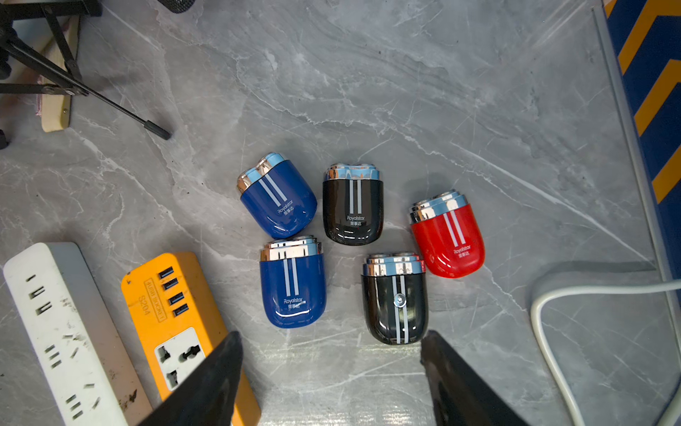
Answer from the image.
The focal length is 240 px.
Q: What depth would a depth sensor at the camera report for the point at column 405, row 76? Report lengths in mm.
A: 265
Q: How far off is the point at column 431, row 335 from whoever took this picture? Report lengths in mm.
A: 91
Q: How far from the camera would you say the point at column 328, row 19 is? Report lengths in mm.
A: 274
